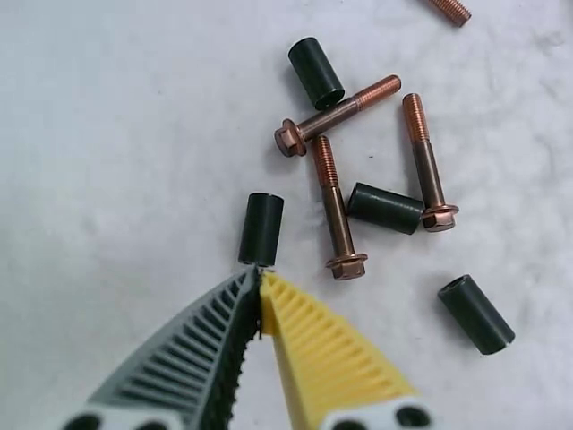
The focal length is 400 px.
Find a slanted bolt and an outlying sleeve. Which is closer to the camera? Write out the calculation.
Slanted bolt: at (336, 107), depth ≈ 21.1 cm
Outlying sleeve: at (476, 313), depth ≈ 18.6 cm
Depths: 18.6 < 21.1
Answer: outlying sleeve
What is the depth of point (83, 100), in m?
0.223
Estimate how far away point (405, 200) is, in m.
0.196
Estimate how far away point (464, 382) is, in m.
0.191
